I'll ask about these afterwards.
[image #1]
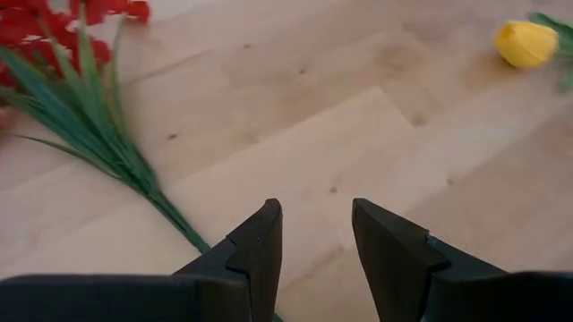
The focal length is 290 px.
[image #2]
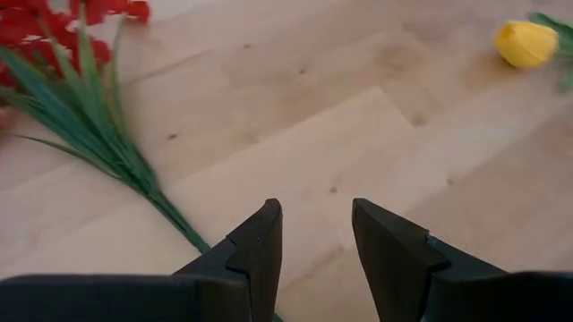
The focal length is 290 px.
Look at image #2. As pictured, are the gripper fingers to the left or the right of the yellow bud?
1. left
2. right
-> 1
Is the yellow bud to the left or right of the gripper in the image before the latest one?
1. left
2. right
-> 2
